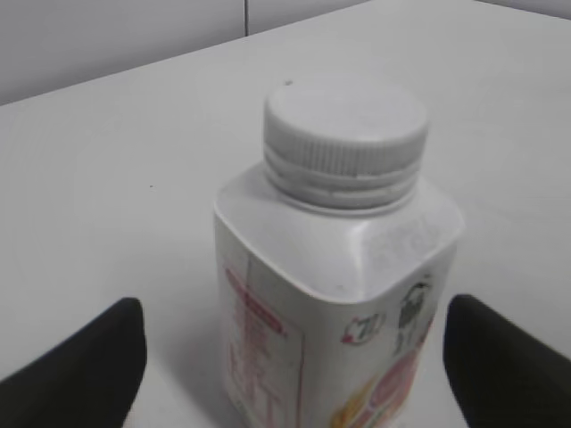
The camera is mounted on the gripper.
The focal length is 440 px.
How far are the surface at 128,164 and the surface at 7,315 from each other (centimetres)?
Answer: 11.8 cm
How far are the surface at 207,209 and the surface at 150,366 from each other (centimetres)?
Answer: 9.7 cm
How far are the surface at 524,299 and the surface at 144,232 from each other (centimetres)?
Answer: 18.6 cm
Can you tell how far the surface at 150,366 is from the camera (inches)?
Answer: 6.7 in
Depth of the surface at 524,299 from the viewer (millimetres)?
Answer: 201 mm
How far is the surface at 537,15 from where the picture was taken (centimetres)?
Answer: 59.2 cm
